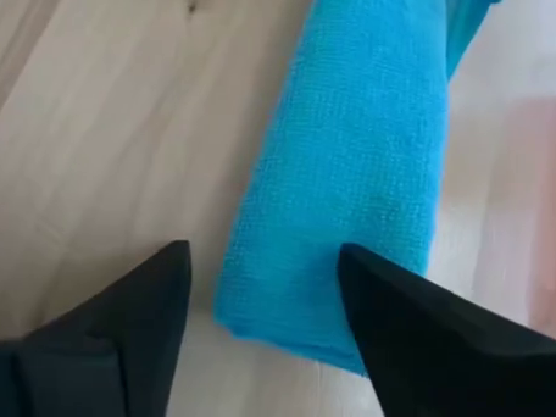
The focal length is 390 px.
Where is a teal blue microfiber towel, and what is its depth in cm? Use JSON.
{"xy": [348, 177], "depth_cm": 11.4}
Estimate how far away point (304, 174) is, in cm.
11.2
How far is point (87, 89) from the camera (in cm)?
8.9
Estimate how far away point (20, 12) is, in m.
0.08
